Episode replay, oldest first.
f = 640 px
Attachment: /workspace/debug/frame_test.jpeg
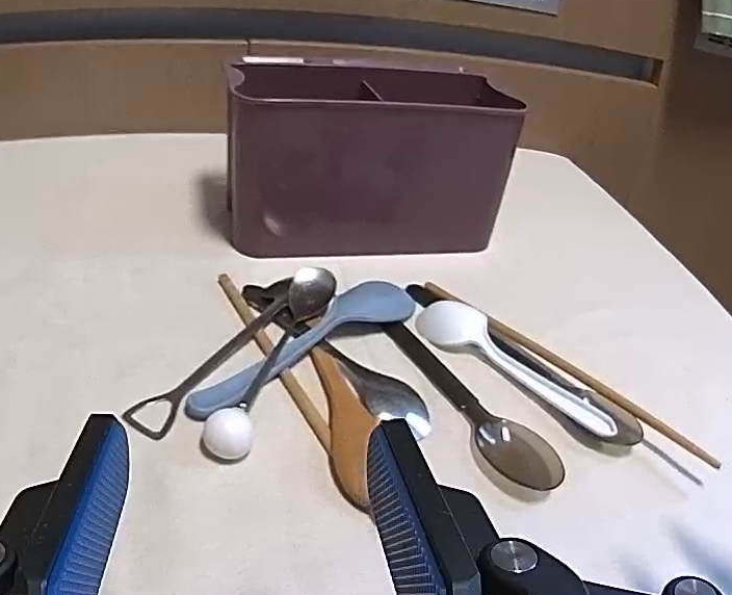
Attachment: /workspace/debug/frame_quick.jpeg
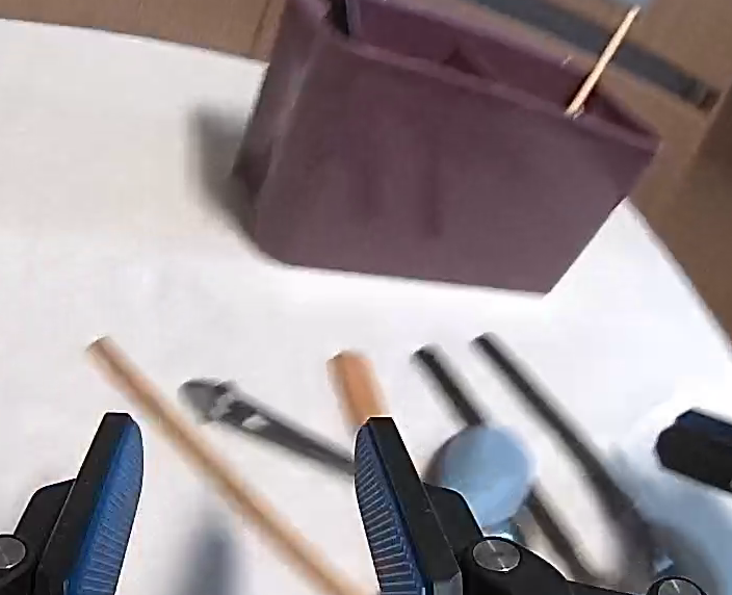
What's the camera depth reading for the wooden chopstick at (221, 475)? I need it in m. 0.188 m
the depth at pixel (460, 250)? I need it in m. 0.296 m
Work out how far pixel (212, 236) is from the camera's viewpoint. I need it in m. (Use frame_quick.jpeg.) 0.266 m
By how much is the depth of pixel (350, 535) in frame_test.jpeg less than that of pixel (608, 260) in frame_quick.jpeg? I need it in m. 0.177 m
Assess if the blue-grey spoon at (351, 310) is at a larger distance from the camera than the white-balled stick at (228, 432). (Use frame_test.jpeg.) Yes
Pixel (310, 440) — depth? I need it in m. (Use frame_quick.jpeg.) 0.212 m
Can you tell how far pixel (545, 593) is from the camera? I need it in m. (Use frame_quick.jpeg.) 0.073 m
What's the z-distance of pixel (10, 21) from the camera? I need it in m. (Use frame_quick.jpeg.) 0.332 m
